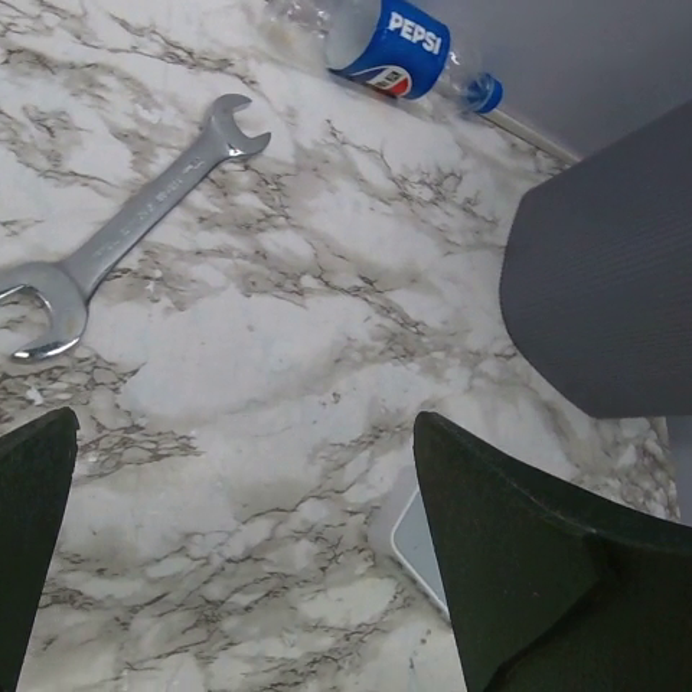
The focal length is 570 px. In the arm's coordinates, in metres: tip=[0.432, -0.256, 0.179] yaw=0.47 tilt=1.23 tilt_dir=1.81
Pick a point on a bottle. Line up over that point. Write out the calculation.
Bottle: at (382, 43)
Where the gripper would land: (80, 468)
Error right in the picture ≈ 0.165 m
Error up in the picture ≈ 0.298 m
Picture right, in the arm's axes = (cos(yaw), sin(yaw)) = (cos(0.47), sin(0.47)) = (0.892, 0.453)
Picture up, in the arm's axes = (-sin(yaw), cos(yaw)) = (-0.453, 0.892)
Move = error right × picture right + error up × picture up = 0.165 × (0.892, 0.453) + 0.298 × (-0.453, 0.892) = (0.012, 0.341) m
Target = tip + move = (0.432, -0.256) + (0.012, 0.341) = (0.444, 0.085) m
Length of the move = √(0.012² + 0.341²) = 0.341 m
Lined up to begin with (within 0.02 m)? 0.341 ≥ 0.02, so no
